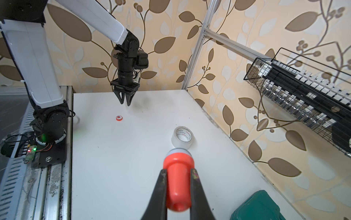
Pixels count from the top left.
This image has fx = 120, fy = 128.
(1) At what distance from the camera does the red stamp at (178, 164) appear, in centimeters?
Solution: Around 9.1 centimeters.
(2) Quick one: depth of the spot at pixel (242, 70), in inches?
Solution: Roughly 25.8 inches.
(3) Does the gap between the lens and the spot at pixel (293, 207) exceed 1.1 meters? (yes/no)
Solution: No.
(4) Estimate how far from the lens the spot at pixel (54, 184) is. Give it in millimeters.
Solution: Around 343 millimeters.
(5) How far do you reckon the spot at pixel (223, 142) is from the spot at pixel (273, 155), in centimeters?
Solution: My estimate is 22.7 centimeters.
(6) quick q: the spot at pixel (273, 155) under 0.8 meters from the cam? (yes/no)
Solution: Yes.
